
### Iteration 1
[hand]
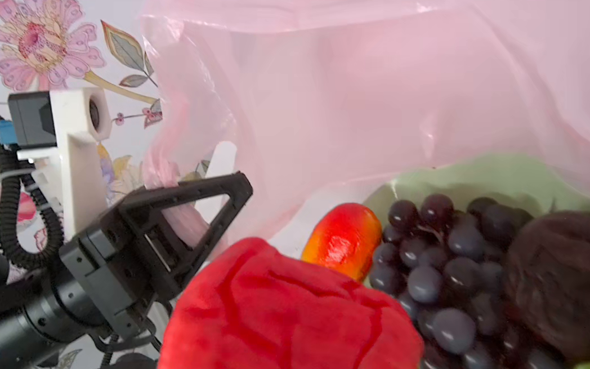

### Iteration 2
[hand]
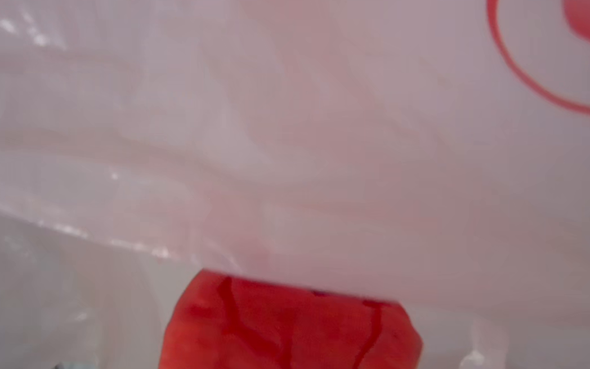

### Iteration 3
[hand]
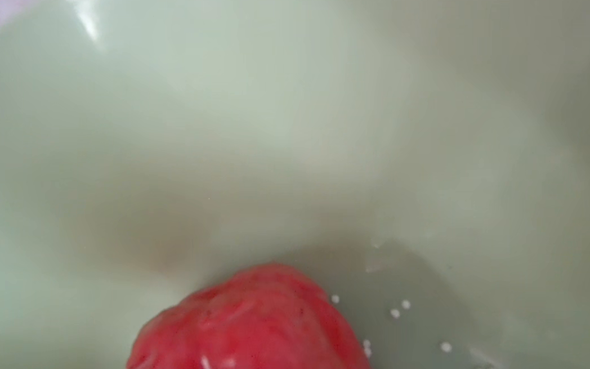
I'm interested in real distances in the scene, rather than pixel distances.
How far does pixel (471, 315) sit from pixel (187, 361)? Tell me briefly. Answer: That's roughly 78 mm.
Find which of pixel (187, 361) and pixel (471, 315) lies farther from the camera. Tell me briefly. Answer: Pixel (471, 315), I'd say.
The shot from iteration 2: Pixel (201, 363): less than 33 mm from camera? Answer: no
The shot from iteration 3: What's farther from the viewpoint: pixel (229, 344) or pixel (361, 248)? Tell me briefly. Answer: pixel (361, 248)
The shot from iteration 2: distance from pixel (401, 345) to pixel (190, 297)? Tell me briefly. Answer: It's about 49 mm.
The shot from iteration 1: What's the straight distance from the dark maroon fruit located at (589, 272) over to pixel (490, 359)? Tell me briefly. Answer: ~55 mm
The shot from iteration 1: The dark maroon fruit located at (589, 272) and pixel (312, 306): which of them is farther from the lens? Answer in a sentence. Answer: The more distant is the dark maroon fruit located at (589, 272).
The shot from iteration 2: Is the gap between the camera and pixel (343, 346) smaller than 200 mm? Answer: yes
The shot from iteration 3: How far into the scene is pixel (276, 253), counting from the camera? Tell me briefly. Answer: The camera is 109 mm from pixel (276, 253).
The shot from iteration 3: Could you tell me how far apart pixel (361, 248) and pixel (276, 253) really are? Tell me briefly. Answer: Somewhere around 24 mm.
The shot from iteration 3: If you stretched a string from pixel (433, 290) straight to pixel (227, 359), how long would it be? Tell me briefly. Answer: Close to 64 mm.
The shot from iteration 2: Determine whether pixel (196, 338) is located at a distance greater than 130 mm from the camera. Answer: no
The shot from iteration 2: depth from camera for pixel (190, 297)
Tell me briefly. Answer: Approximately 85 mm.
